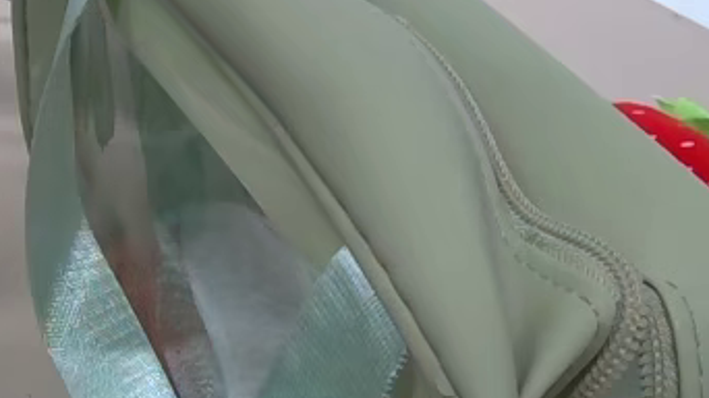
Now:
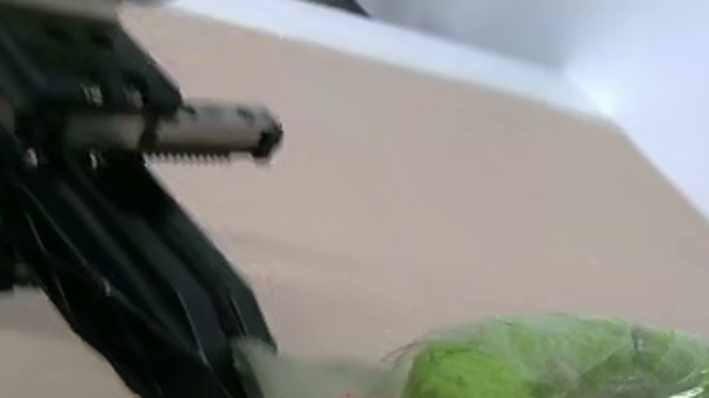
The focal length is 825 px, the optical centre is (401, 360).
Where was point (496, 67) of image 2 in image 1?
out of view
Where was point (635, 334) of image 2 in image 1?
out of view
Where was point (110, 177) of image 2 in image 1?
out of view
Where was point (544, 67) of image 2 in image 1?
out of view
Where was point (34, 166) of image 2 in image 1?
out of view
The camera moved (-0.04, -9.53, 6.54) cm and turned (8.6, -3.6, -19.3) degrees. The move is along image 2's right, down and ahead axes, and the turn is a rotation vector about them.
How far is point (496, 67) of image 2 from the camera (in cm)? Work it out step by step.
Same point in image 1: out of view, so can't triangulate
Estimated depth ~ 86.3 cm
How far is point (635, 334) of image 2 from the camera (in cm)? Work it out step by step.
Same point in image 1: out of view, so can't triangulate
Estimated depth ~ 10.8 cm
